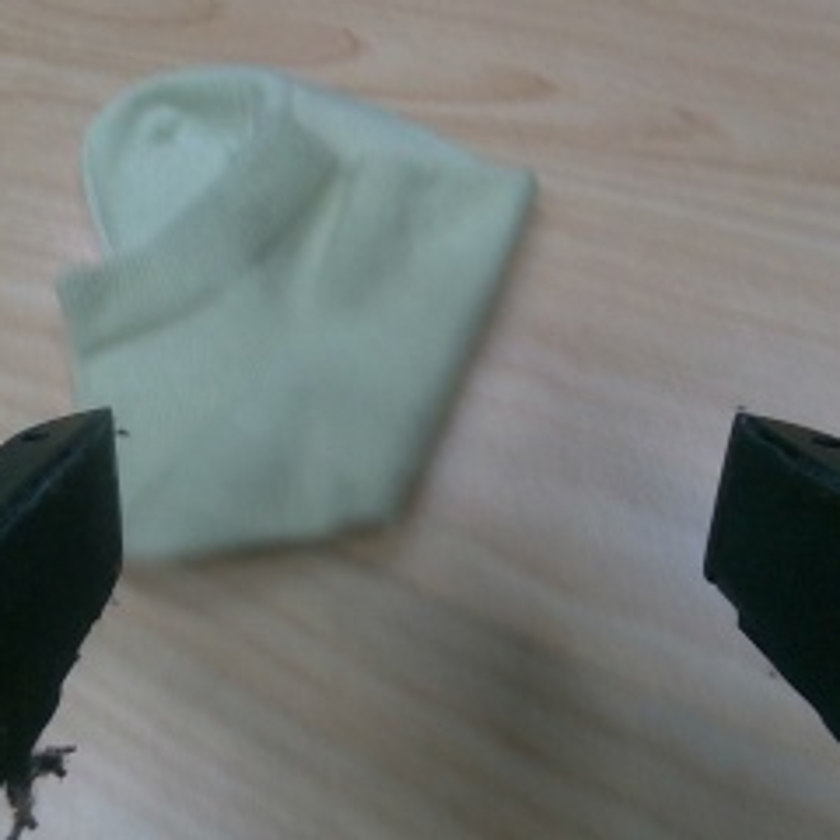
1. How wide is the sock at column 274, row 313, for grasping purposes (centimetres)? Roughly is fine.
approximately 8 cm
